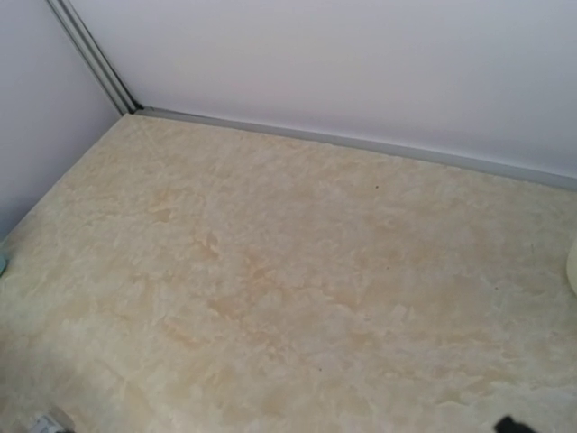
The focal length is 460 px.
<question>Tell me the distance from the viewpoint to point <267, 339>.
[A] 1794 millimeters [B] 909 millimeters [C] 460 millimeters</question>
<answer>[C]</answer>
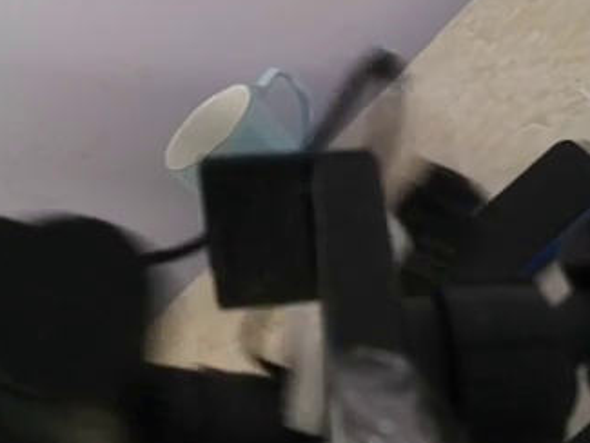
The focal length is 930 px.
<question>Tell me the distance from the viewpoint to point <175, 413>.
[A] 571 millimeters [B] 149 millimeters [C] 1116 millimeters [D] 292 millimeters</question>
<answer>[D]</answer>
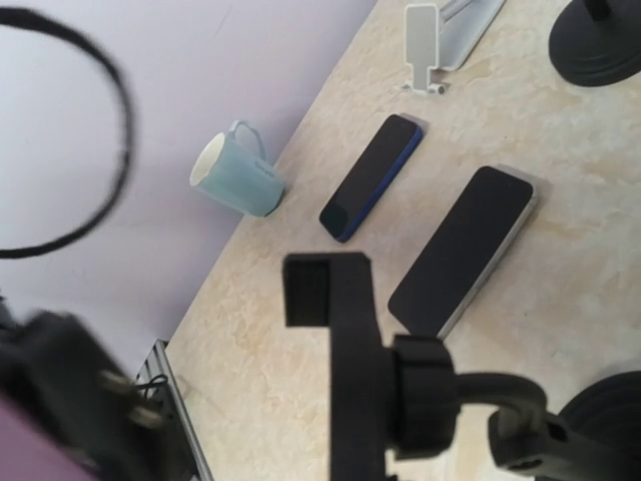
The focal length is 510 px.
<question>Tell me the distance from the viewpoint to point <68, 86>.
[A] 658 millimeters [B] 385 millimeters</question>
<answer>[A]</answer>
